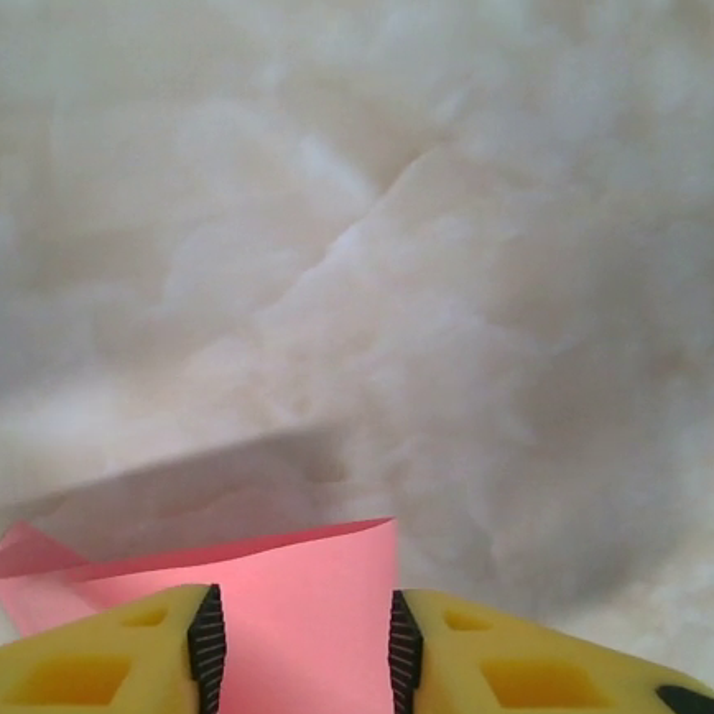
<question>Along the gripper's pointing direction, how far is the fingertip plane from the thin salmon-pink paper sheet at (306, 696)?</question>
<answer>Roughly 0.029 m.</answer>
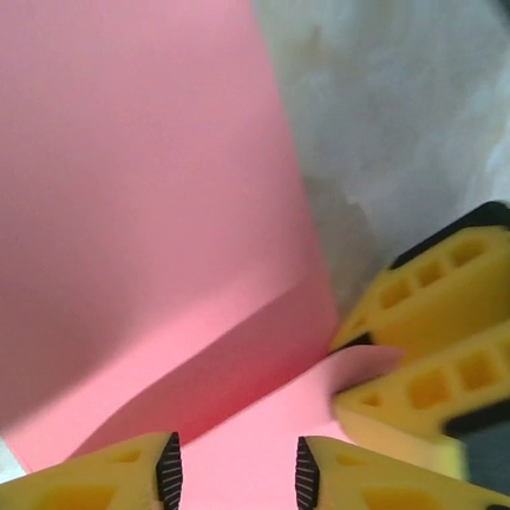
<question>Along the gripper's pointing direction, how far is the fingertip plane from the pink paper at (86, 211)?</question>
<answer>Roughly 0.031 m.</answer>
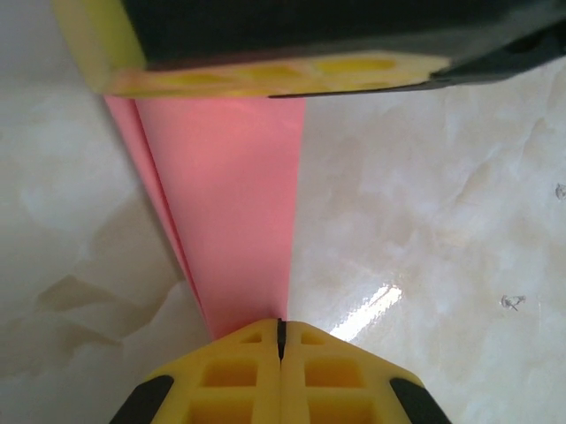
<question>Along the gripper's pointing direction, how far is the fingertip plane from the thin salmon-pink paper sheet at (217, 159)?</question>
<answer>Roughly 0.015 m.</answer>
